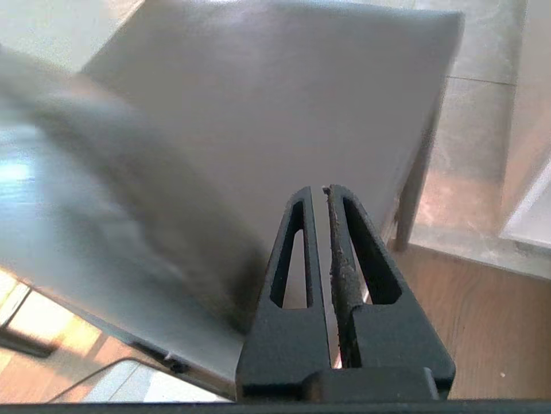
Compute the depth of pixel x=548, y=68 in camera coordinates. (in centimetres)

60.1 centimetres

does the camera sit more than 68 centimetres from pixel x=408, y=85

No

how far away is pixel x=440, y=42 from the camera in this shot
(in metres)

0.356 metres

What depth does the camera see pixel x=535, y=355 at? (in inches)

26.2 inches

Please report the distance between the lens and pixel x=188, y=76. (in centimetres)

39.0 centimetres

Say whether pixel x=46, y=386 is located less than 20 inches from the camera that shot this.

No

